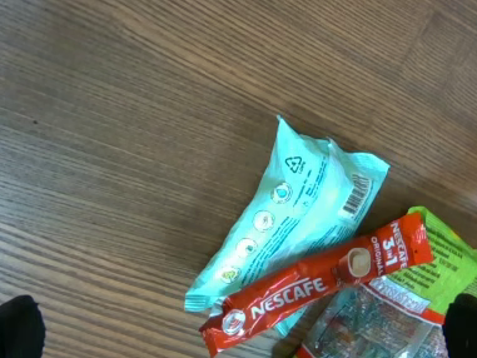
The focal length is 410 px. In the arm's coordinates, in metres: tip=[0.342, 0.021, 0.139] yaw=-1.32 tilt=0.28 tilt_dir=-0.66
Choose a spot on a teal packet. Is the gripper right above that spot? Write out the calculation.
Teal packet: at (304, 212)
Going straight down, the gripper lands at: (185, 159)
Gap right in the picture ≈ 0.063 m
Gap up in the picture ≈ -0.025 m
Picture right, in the arm's axes = (cos(yaw), sin(yaw)) = (cos(-1.32), sin(-1.32)) = (0.248, -0.969)
Picture up, in the arm's axes = (-sin(yaw), cos(yaw)) = (0.969, 0.248)
Move = gap right × picture right + gap up × picture up = 0.063 × (0.248, -0.969) + (-0.025) × (0.969, 0.248) = (-0.009, -0.067) m
Target = tip + move = (0.342, 0.021) + (-0.009, -0.067) = (0.333, -0.046) m
Distance to move = √((-0.009)² + (-0.067)²) = 0.068 m
Lined up (within 0.02 m)? 0.068 ≥ 0.02, so no
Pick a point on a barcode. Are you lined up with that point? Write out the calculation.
Barcode: at (358, 195)
Going straight down, the gripper lands at: (185, 159)
Gap right in the picture ≈ 0.099 m
Gap up in the picture ≈ -0.020 m
Picture right, in the arm's axes = (cos(yaw), sin(yaw)) = (cos(-1.32), sin(-1.32)) = (0.248, -0.969)
Picture up, in the arm's axes = (-sin(yaw), cos(yaw)) = (0.969, 0.248)
Move = gap right × picture right + gap up × picture up = 0.099 × (0.248, -0.969) + (-0.020) × (0.969, 0.248) = (0.005, -0.101) m
Target = tip + move = (0.342, 0.021) + (0.005, -0.101) = (0.347, -0.080) m
Distance to move = √(0.005² + (-0.101)²) = 0.101 m
Lined up (within 0.02 m)? 0.101 ≥ 0.02, so no
